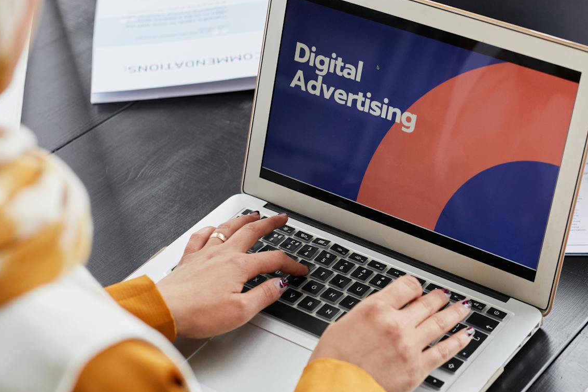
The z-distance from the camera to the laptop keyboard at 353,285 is 39.5 inches.
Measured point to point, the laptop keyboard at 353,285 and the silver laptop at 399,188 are 3.5 inches apart.
